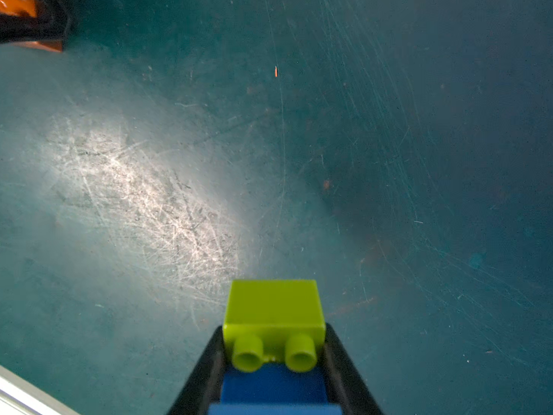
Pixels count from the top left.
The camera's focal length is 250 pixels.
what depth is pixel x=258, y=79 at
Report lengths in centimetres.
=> roughly 16.8 centimetres
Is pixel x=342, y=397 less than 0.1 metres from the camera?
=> yes
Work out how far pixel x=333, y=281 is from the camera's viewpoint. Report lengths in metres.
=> roughly 0.210 metres
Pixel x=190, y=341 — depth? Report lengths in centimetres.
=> roughly 21.1 centimetres
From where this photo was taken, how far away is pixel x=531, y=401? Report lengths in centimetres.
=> roughly 26.4 centimetres
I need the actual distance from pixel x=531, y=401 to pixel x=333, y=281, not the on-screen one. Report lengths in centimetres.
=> roughly 24.7 centimetres
